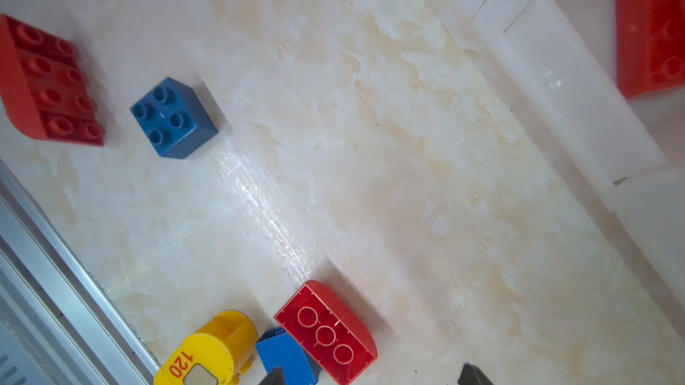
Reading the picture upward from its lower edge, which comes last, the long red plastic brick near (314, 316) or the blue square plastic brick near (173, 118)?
the blue square plastic brick
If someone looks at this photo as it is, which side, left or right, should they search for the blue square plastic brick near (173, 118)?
left
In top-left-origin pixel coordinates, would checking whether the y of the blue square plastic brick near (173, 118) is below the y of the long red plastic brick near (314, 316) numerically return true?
yes
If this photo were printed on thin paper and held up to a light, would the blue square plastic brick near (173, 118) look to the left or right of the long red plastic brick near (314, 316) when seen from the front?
left
